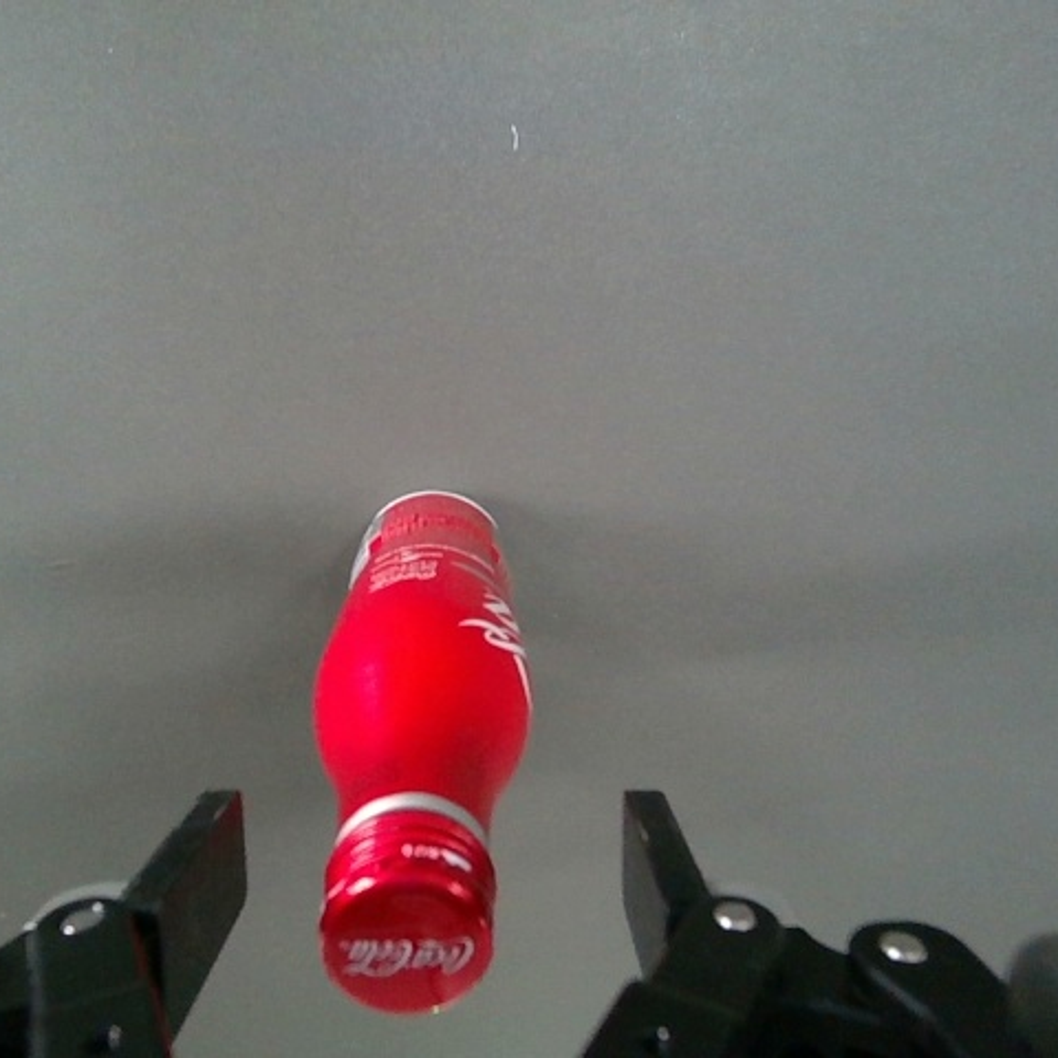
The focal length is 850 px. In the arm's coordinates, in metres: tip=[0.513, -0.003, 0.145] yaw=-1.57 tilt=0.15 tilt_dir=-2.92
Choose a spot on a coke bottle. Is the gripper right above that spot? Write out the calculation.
Coke bottle: at (417, 728)
Where the gripper would land: (421, 822)
Error right in the image ≈ 0.001 m
Error up in the image ≈ 0.019 m
Image right, in the arm's axes = (cos(yaw), sin(yaw)) = (cos(-1.57), sin(-1.57)) = (0.001, -1.000)
Image up, in the arm's axes = (-sin(yaw), cos(yaw)) = (1.000, 0.001)
Move = error right * image right + error up * image up = 0.001 * (0.001, -1.000) + 0.019 * (1.000, 0.001) = (0.019, -0.001) m
Goal = tip + move = (0.513, -0.003) + (0.019, -0.001) = (0.532, -0.004) m
Distance to move = sqrt(0.019^2 + (-0.001)^2) = 0.019 m
Lined up (within 0.02 m)? 0.019 < 0.02, so yes
